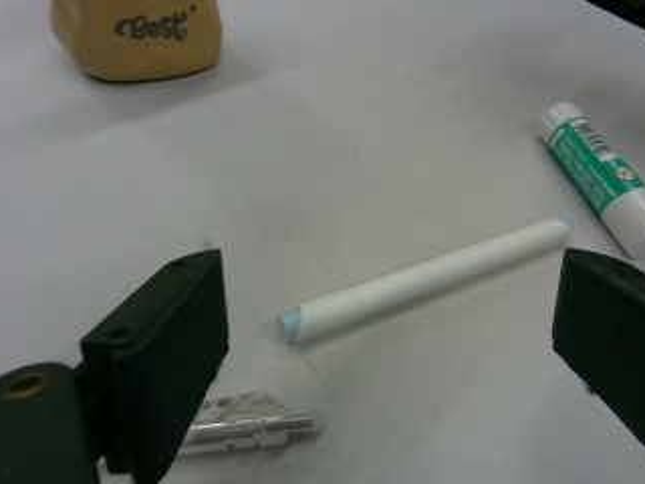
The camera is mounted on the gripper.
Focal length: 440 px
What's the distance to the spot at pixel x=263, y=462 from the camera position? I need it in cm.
~13.6 centimetres.

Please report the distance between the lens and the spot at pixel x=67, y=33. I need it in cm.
~22.5 centimetres.

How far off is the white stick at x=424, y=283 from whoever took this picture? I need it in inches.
~6.9 inches.

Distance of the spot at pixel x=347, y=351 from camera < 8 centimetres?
Nope.

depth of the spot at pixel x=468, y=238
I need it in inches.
~8.0 inches.

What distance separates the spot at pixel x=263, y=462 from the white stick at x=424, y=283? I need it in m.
~0.088 metres.

